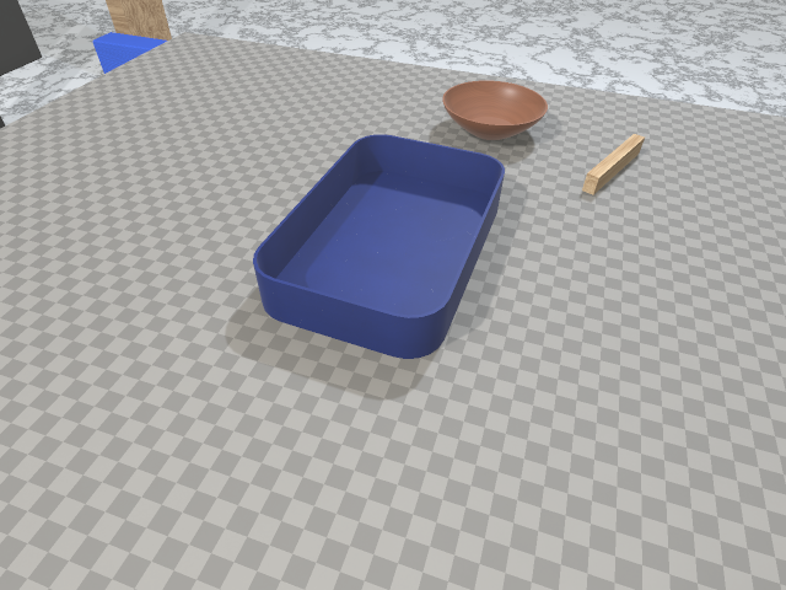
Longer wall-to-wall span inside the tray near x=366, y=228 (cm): 16
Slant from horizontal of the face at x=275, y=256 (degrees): 90
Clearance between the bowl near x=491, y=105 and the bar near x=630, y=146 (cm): 6
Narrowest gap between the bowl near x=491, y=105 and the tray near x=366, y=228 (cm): 5
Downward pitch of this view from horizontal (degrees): 44
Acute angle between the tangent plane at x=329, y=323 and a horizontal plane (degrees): 90
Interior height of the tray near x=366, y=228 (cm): 3
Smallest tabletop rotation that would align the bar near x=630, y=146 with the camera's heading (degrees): 41
